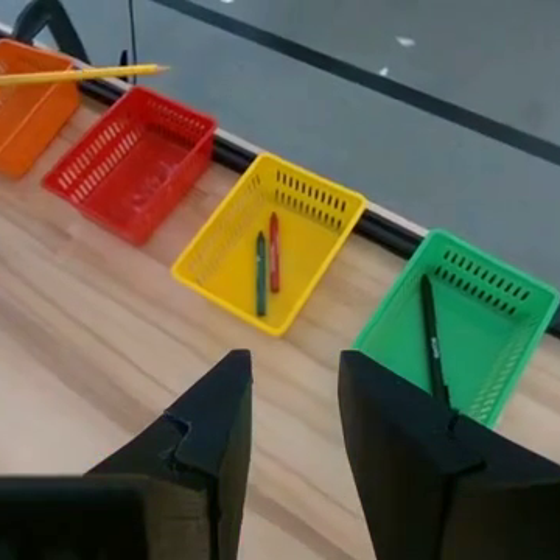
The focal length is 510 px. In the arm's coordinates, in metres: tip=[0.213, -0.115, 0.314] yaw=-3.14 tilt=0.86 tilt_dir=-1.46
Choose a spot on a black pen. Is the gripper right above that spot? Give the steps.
Black pen: at (434, 360)
Spot straight below the gripper: (316, 501)
Offset right in the image ≈ 0.106 m
Offset up in the image ≈ 0.110 m
Image right, in the arm's axes = (cos(yaw), sin(yaw)) = (cos(-3.14), sin(-3.14)) = (-1.000, -0.002)
Image up, in the arm's axes = (-sin(yaw), cos(yaw)) = (0.002, -1.000)
Move = offset right × image right + offset up × image up = 0.106 × (-1.000, -0.002) + 0.110 × (0.002, -1.000) = (-0.106, -0.110) m
Goal = tip + move = (0.213, -0.115) + (-0.106, -0.110) = (0.107, -0.225) m
Length of the move = √((-0.106)² + (-0.110)²) = 0.153 m
Lined up (within 0.02 m)? 0.153 ≥ 0.02, so no
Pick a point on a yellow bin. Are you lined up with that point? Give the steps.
Yellow bin: at (316, 207)
Spot straight below the gripper: (316, 501)
Offset right in the image ≈ 0.014 m
Offset up in the image ≈ 0.262 m
Image right, in the arm's axes = (cos(yaw), sin(yaw)) = (cos(-3.14), sin(-3.14)) = (-1.000, -0.002)
Image up, in the arm's axes = (-sin(yaw), cos(yaw)) = (0.002, -1.000)
Move = offset right × image right + offset up × image up = 0.014 × (-1.000, -0.002) + 0.262 × (0.002, -1.000) = (-0.013, -0.262) m
Goal = tip + move = (0.213, -0.115) + (-0.013, -0.262) = (0.200, -0.377) m
Length of the move = √((-0.013)² + (-0.262)²) = 0.262 m
Lined up (within 0.02 m)? 0.262 ≥ 0.02, so no
